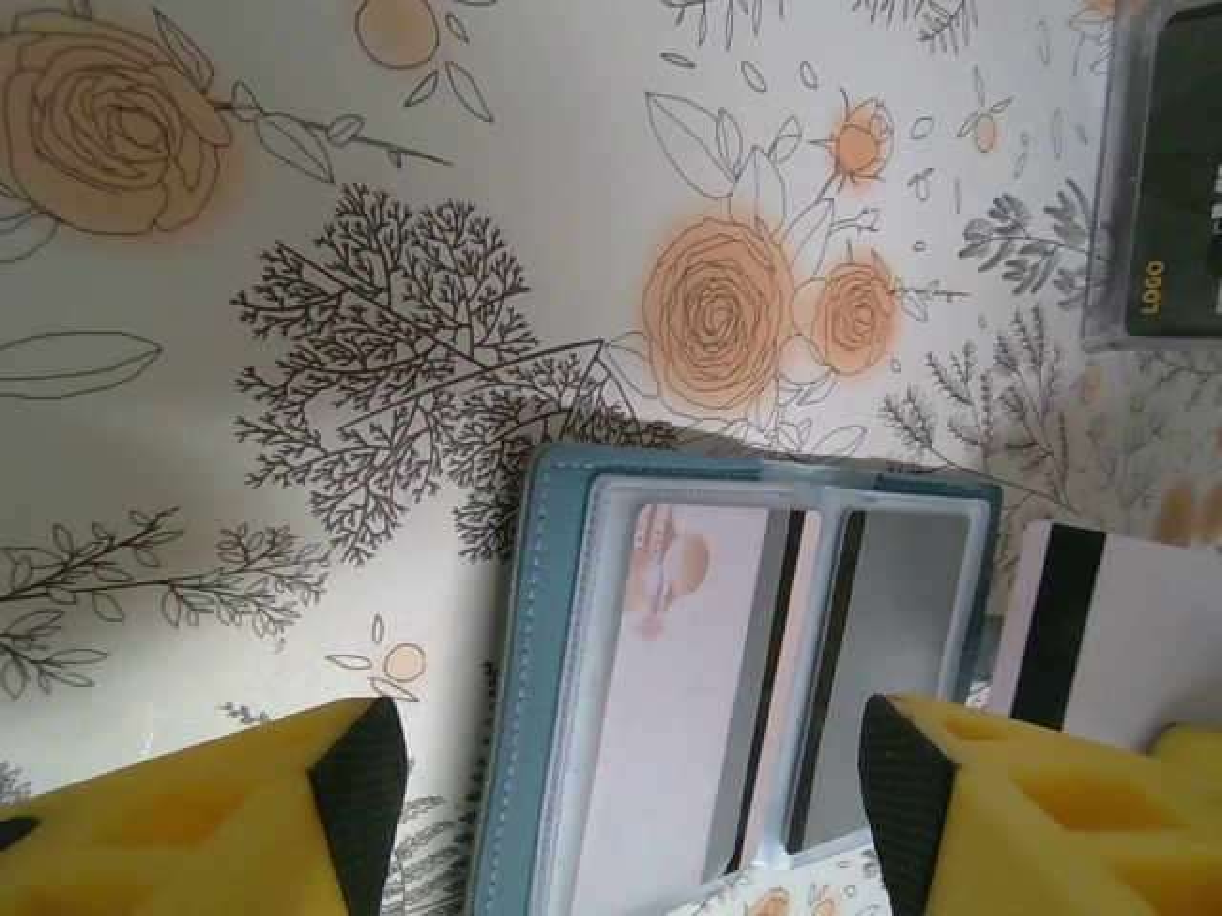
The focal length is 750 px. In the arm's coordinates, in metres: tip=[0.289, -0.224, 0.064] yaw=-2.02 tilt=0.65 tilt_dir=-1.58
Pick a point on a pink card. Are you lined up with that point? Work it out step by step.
Pink card: at (697, 668)
Spot straight below the gripper: (493, 624)
Error right in the picture ~ 0.042 m
Error up in the picture ~ -0.020 m
Picture right, in the arm's axes = (cos(yaw), sin(yaw)) = (cos(-2.02), sin(-2.02)) = (-0.434, -0.901)
Picture up, in the arm's axes = (-sin(yaw), cos(yaw)) = (0.901, -0.434)
Move = error right * picture right + error up * picture up = 0.042 * (-0.434, -0.901) + (-0.020) * (0.901, -0.434) = (-0.036, -0.029) m
New position = tip + move = (0.289, -0.224) + (-0.036, -0.029) = (0.253, -0.253) m
Distance to move = sqrt((-0.036)**2 + (-0.029)**2) = 0.046 m
Lined up (within 0.02 m)? 0.046 >= 0.02, so no
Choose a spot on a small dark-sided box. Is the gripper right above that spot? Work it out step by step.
Small dark-sided box: at (1169, 191)
Spot straight below the gripper: (493, 624)
Error right in the picture ~ 0.215 m
Error up in the picture ~ 0.085 m
Picture right, in the arm's axes = (cos(yaw), sin(yaw)) = (cos(-2.02), sin(-2.02)) = (-0.434, -0.901)
Picture up, in the arm's axes = (-sin(yaw), cos(yaw)) = (0.901, -0.434)
Move = error right * picture right + error up * picture up = 0.215 * (-0.434, -0.901) + 0.085 * (0.901, -0.434) = (-0.017, -0.231) m
New position = tip + move = (0.289, -0.224) + (-0.017, -0.231) = (0.272, -0.455) m
Distance to move = sqrt((-0.017)**2 + (-0.231)**2) = 0.232 m
Lined up (within 0.02 m)? 0.232 >= 0.02, so no
